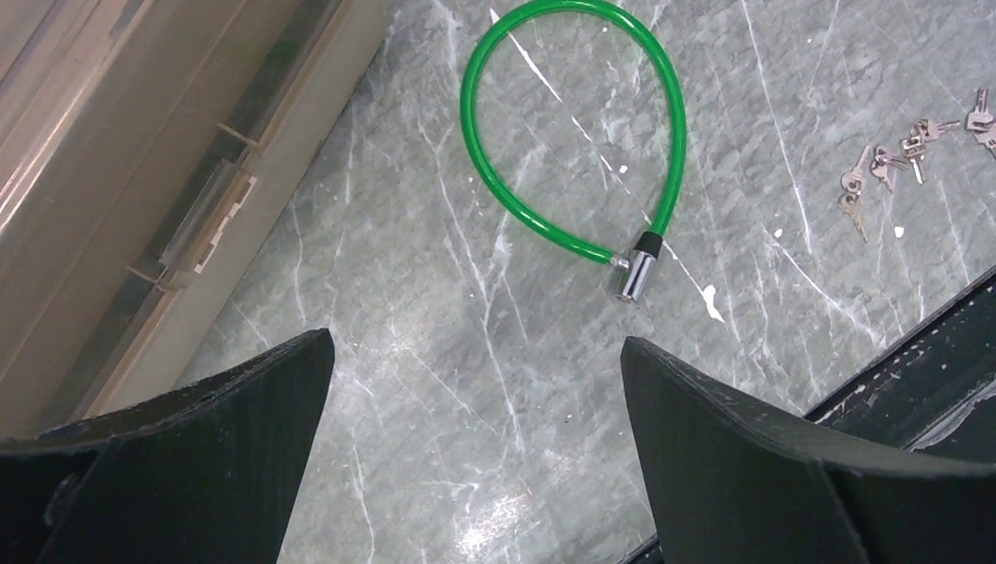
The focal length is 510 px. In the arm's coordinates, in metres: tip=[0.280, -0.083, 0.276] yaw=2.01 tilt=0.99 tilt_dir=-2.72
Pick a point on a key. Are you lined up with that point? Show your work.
Key: at (848, 202)
Spot straight below the gripper: (479, 339)
Offset right in the image ≈ 0.315 m
Offset up in the image ≈ 0.120 m
Image right, in the arm's axes = (cos(yaw), sin(yaw)) = (cos(2.01), sin(2.01)) = (-0.425, 0.905)
Image up, in the arm's axes = (-sin(yaw), cos(yaw)) = (-0.905, -0.425)
Move = offset right × image right + offset up × image up = 0.315 × (-0.425, 0.905) + 0.120 × (-0.905, -0.425) = (-0.242, 0.234) m
Target = tip + move = (0.280, -0.083) + (-0.242, 0.234) = (0.038, 0.151) m
Distance to move = √((-0.242)² + 0.234²) = 0.337 m
Lined up (within 0.02 m)? 0.337 ≥ 0.02, so no
